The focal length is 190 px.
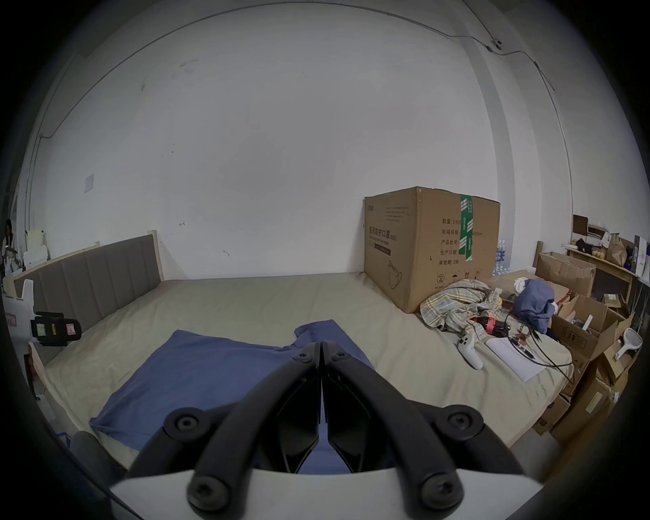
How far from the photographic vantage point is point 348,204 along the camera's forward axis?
3.898 feet

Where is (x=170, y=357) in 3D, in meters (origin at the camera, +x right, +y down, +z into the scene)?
(-0.468, 0.294, 0.408)

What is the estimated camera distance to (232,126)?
3.163ft

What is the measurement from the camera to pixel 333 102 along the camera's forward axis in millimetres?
995

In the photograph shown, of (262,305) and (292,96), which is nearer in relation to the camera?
(262,305)

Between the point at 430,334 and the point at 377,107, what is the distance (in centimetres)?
139.0

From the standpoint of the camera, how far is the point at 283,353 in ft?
1.571

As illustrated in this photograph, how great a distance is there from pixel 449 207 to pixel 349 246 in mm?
715

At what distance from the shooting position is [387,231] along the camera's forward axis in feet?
2.906

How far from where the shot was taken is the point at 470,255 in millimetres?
686

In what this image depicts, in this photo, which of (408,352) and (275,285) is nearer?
(408,352)

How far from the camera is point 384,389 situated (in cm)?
6.0

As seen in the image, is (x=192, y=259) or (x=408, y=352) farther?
(x=192, y=259)

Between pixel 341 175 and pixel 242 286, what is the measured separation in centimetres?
90.0

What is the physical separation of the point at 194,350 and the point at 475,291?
1038mm

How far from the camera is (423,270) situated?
67.7 cm

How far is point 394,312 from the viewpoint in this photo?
72.3 centimetres

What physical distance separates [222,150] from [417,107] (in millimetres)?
1438

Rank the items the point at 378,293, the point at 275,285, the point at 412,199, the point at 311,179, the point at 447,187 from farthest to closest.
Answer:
the point at 447,187, the point at 311,179, the point at 275,285, the point at 378,293, the point at 412,199

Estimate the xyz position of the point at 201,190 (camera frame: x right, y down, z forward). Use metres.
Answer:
(-0.811, -0.464, 1.045)

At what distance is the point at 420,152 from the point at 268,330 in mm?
1447

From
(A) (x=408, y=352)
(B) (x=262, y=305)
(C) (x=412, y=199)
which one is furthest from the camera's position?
(B) (x=262, y=305)

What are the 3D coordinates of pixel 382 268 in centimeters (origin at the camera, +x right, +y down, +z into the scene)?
(29.8, 4.2, 97.4)
